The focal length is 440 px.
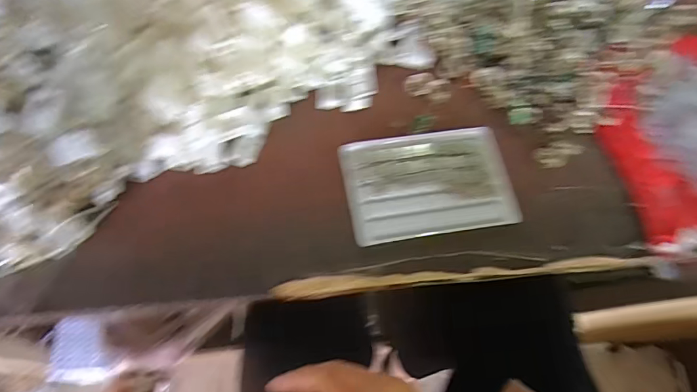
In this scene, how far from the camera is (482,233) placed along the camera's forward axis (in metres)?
0.367

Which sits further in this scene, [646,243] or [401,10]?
[401,10]

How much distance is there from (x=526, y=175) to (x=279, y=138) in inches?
8.71

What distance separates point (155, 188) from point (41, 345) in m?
0.775

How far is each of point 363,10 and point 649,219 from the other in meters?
0.316

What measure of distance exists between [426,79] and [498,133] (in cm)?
8.3

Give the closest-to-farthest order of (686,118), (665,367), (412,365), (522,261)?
(522,261), (686,118), (412,365), (665,367)

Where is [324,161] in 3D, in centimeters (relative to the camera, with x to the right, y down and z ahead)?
(-2.1, -3.0, 38.4)

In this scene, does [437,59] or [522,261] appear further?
[437,59]

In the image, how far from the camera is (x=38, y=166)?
0.972 feet

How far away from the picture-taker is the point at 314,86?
41.3cm

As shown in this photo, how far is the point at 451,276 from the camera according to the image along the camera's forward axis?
0.345 meters

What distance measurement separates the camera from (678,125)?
41.4 centimetres

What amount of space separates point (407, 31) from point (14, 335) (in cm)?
93.3

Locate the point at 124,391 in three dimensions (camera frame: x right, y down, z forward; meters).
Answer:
(-0.185, 0.162, 0.366)

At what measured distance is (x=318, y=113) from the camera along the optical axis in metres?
0.406

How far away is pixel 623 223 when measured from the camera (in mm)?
372

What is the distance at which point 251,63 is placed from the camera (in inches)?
14.65

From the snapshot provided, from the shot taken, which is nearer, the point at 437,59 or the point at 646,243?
the point at 646,243

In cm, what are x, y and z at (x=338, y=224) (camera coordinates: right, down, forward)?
(-0.8, 2.4, 36.6)

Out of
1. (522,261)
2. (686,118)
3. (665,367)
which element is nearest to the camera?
(522,261)

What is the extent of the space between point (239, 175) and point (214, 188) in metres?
0.023

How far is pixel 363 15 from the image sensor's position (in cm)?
43.2
